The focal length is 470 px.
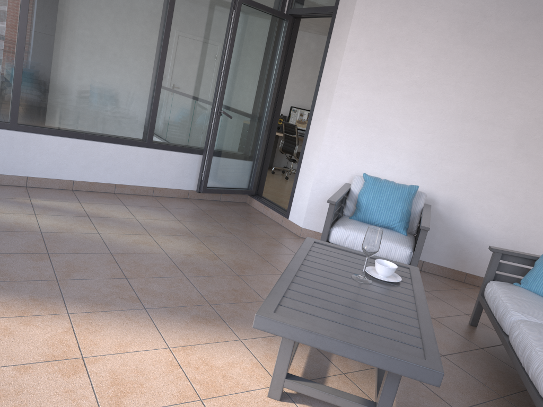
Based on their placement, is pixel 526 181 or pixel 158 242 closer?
pixel 158 242

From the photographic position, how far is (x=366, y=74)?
14.1 ft

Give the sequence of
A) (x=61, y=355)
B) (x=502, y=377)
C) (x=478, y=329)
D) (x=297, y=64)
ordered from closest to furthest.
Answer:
(x=61, y=355), (x=502, y=377), (x=478, y=329), (x=297, y=64)

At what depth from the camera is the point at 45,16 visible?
407cm

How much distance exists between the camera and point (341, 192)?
4029mm

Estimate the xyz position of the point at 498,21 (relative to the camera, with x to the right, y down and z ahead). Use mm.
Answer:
(1919, -1538, 3982)

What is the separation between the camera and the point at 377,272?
8.35 feet

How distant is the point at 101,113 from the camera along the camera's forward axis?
4.54 m

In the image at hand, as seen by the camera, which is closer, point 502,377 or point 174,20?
point 502,377

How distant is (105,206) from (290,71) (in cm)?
590

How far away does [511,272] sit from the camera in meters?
3.32

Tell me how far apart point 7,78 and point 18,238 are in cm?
169

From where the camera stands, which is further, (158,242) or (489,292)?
(158,242)

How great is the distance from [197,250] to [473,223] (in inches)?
98.7

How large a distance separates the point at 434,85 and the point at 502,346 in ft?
7.40

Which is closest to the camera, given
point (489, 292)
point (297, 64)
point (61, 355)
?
point (61, 355)

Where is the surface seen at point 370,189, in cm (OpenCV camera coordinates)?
(85, -12, 404)

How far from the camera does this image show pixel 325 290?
2197 mm

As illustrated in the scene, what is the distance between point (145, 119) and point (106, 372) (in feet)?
10.6

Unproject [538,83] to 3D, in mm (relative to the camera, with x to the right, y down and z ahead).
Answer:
(2263, -1014, 3987)

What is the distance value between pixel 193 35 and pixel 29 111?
1.72 metres

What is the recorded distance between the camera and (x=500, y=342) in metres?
3.23

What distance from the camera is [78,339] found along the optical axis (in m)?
2.20
